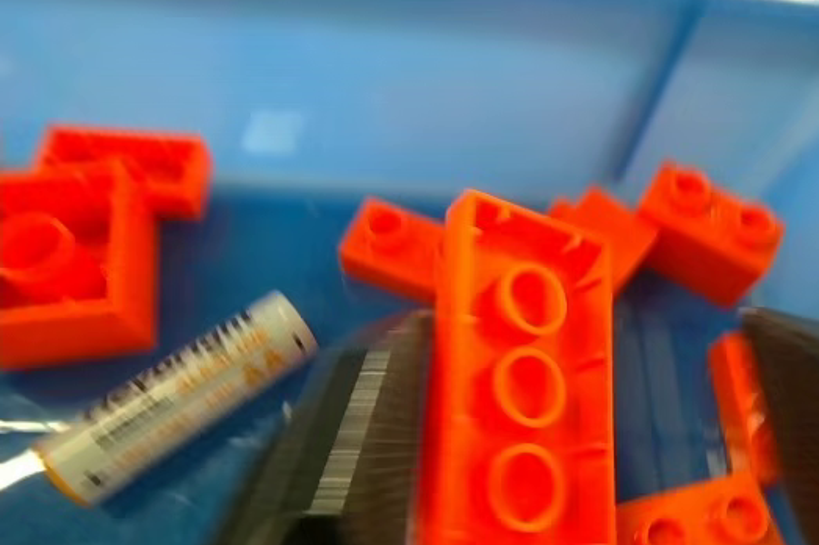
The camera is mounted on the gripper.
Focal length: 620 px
Judging by the image, how wide do you think the battery seen at (x=173, y=395) is? (Unit: mm) Reply in plain English.
About 15 millimetres across.
What's the depth to the battery seen at (x=173, y=395)? (Unit: mm) Reply in plain English.
Estimated at 115 millimetres.
The battery seen at (x=173, y=395) from the long orange brick seen at (x=526, y=401), distance? (Unit: mm) Reply in plain English.
Just about 67 millimetres.
